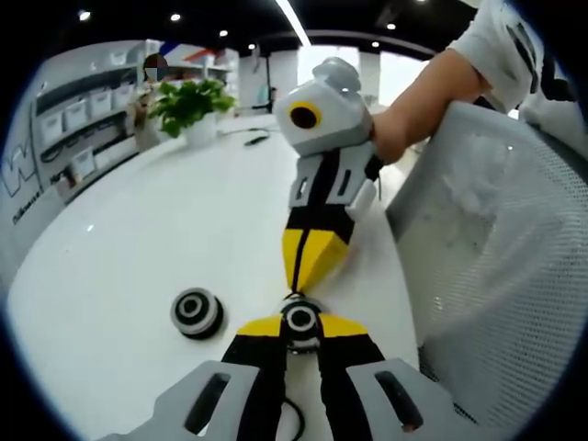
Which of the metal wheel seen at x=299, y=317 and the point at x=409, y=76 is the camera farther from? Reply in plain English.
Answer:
The point at x=409, y=76 is more distant.
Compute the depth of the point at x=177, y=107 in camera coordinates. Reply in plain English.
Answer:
The depth is 20.4 inches.
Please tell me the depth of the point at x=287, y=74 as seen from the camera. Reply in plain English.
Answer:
149.9 inches from the camera.
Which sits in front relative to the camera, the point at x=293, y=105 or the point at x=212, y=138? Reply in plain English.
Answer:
The point at x=293, y=105 is nearer the lens.
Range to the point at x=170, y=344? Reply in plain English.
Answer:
Around 4.4 inches.
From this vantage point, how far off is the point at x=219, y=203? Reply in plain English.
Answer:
It's 11.2 inches away.
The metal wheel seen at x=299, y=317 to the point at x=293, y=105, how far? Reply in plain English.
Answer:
Around 6.4 inches, point to point.
